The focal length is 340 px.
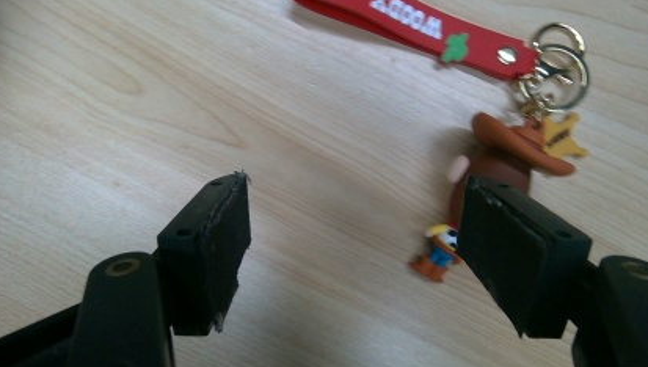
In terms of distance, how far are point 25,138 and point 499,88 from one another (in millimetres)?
206

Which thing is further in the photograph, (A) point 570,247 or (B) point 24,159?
(B) point 24,159

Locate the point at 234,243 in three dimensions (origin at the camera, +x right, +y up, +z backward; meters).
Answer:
(-0.023, -0.016, -0.088)

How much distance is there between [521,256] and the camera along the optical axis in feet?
0.240

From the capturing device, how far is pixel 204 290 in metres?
0.070

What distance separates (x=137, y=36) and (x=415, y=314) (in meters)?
0.170

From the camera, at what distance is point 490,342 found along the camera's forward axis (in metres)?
0.151

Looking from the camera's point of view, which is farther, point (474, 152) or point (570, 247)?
point (474, 152)

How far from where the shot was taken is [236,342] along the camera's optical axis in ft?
0.483

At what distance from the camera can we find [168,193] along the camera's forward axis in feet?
0.480

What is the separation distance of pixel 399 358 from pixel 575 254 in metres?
0.107

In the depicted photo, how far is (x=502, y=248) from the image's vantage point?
0.080 metres

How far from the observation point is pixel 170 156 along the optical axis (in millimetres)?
146

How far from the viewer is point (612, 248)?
153 mm

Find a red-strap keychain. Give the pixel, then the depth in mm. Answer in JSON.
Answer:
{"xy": [410, 24], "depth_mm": 141}

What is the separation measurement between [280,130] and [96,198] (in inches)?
3.29

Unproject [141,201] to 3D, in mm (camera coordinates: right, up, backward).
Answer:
(-78, -8, -146)

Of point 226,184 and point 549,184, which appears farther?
point 549,184
